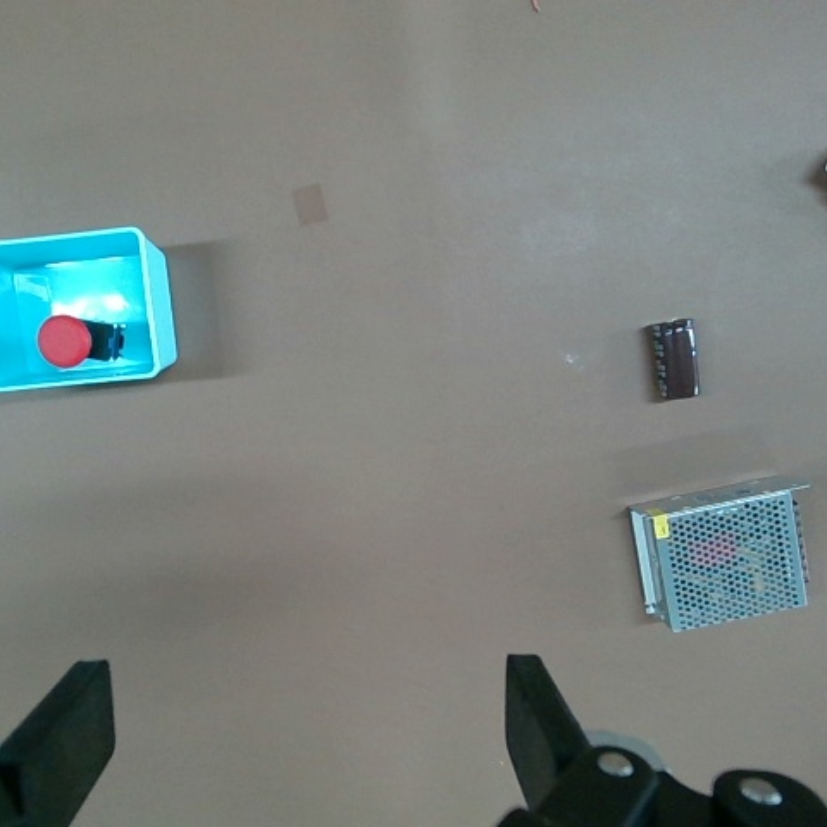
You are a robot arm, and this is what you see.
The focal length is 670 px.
> Which way, right or left, should the red button be shifted to be centred horizontally in the image?
right
> To sit in the horizontal centre of the image, should the blue bin at (105, 276) move right or left?
right
> Is the red button narrow enough for gripper fingers that max out at 65 mm? Reply YES or NO.
YES
